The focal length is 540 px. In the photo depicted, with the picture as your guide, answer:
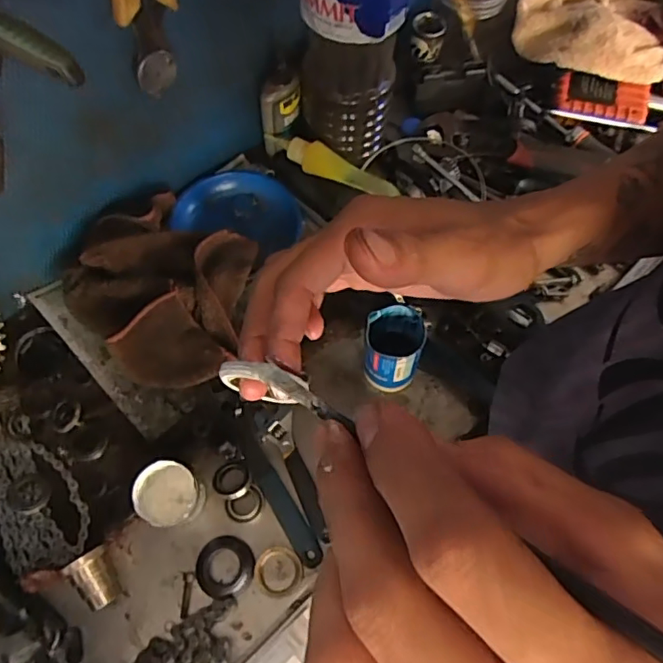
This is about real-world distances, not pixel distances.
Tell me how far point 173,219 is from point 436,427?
0.367 m

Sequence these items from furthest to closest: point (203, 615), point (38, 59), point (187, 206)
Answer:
point (187, 206)
point (203, 615)
point (38, 59)

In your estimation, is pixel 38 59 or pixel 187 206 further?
pixel 187 206

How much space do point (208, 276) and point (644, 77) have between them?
0.577m

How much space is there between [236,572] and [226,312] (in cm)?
24.4

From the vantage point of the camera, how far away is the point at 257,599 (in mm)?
467

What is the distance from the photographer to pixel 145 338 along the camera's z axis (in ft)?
1.702

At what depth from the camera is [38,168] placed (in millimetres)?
492

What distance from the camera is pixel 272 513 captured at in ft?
1.609

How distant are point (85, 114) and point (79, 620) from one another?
43.9cm

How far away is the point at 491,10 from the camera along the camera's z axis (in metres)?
0.663

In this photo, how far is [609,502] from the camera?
0.492ft

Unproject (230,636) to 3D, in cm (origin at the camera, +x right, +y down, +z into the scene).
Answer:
(-8.5, 25.7, 45.5)

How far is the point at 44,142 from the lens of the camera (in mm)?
474

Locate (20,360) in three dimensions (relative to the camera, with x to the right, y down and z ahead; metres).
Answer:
(-0.315, 0.029, 0.548)

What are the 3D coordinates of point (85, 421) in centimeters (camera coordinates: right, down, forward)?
(-23.5, 8.6, 51.8)

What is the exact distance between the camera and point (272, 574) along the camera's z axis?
47.1 cm

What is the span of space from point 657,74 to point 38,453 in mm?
816

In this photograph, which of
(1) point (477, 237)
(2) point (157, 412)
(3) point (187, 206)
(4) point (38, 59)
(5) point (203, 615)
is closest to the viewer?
(1) point (477, 237)

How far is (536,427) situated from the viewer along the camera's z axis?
1.353 feet

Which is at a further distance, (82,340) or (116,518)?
(82,340)

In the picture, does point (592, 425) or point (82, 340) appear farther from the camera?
point (82, 340)

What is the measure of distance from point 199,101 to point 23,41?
270mm
